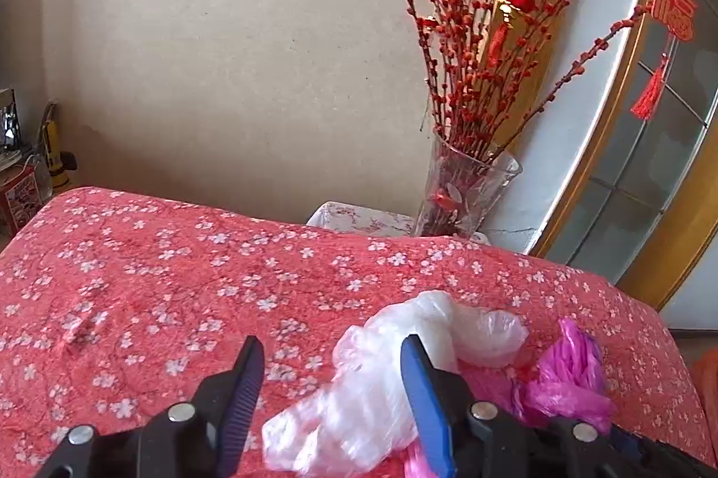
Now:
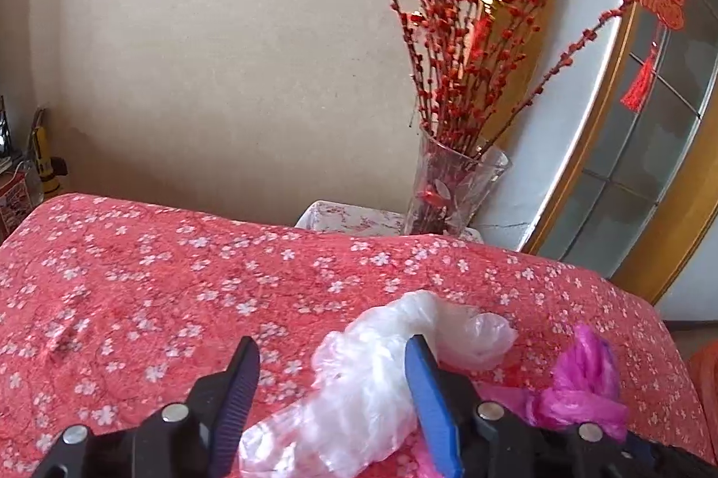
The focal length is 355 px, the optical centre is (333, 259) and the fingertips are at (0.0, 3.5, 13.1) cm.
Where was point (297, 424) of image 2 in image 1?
[320, 412]
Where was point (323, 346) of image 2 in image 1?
[344, 339]
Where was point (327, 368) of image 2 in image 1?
[349, 360]
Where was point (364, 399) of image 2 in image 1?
[385, 388]
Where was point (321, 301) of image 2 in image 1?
[340, 299]
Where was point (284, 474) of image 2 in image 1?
[307, 462]
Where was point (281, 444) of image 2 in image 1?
[304, 432]
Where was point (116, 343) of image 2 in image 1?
[135, 336]
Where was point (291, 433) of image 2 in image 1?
[314, 420]
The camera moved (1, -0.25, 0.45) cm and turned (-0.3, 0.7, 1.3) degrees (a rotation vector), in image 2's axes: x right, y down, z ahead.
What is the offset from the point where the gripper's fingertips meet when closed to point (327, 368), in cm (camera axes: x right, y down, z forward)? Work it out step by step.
Same point in image 1: (349, 360)
Lens distortion: small
With the camera's turn undone = (349, 360) rotated by (0.3, -0.7, -1.3) degrees = (347, 358)
Disparity in x = 347 - 327 = 20 px
Pixels from centre = 347 - 333 = 14 px
Depth = (focal length * move right - pixels from centre * move ahead) / disparity = (355 * 1 - 14 * 0.45) / 20 = (355 - 6.3) / 20 = 348.7 / 20 = 17.4 cm
Right of the camera ≈ -0.3 cm
Down from the camera ≈ 5.5 cm
Offset = (right, down, depth) - fingertips = (-0.3, 5.5, 17.4) - (0.0, 3.5, 13.1) = (-0.3, 2.0, 4.3) cm
Between the fingers? no
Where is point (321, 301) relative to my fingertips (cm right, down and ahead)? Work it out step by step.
Same point in image 1: (340, 299)
Lens distortion: small
With the camera's turn undone = (340, 299) rotated by (0.3, -0.7, -1.3) degrees = (337, 297)
Disparity in x = 337 - 321 = 16 px
Pixels from centre = 337 - 333 = 4 px
Depth = (focal length * move right - pixels from centre * move ahead) / disparity = (355 * 1 - 4 * 0.45) / 16 = (355 - 1.8) / 16 = 353.2 / 16 = 22.1 cm
Right of the camera = (x - centre x) * depth / focal length = (321 - 333) * 22.1 / 355 = -0.7 cm
Down from the camera = (y - centre y) * depth / focal length = (301 - 259) * 22.1 / 355 = 2.6 cm
Offset = (right, down, depth) - fingertips = (-0.7, 2.6, 22.1) - (0.0, 3.5, 13.1) = (-0.7, -0.9, 9.0) cm
Between the fingers? no
